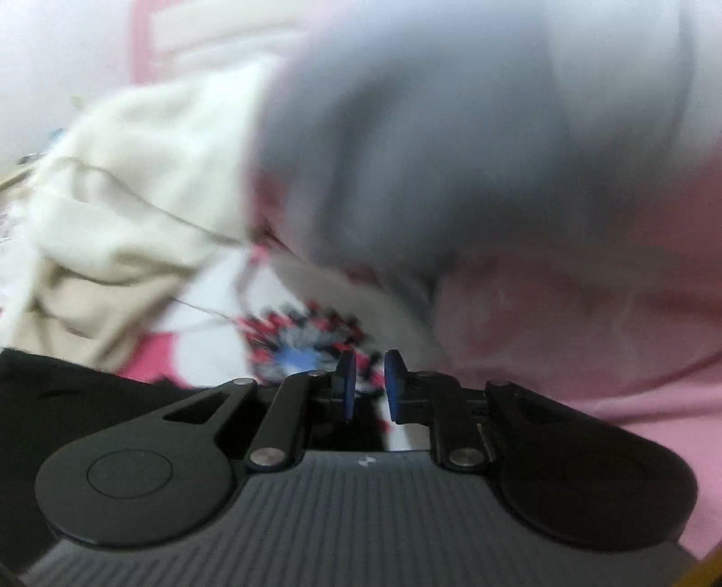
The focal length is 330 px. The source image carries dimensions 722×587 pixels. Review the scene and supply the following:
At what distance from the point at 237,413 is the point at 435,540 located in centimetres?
5.2

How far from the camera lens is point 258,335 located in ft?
0.709

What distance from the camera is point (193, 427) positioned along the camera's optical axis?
0.198 ft

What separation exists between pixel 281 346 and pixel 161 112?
0.267 meters

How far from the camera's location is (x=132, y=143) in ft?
0.784

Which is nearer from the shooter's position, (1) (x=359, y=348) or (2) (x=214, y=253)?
(1) (x=359, y=348)

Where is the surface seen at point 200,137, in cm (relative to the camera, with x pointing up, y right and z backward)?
(13.2, -15.0, -26.7)

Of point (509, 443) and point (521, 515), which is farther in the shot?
point (509, 443)

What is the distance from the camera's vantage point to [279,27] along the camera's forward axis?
2.572ft

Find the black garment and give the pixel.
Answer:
[68, 389]

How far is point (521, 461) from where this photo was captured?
5.2 centimetres

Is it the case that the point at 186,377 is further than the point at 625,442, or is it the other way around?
the point at 186,377

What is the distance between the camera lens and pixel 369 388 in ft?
0.593

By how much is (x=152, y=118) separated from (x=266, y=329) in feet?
0.804

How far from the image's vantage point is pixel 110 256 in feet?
0.692

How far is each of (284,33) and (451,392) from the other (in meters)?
1.082

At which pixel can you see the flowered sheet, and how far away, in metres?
[307,334], 0.215 metres

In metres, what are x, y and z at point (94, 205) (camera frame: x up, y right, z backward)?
(0.065, -0.232, -0.218)

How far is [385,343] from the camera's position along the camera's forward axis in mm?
202
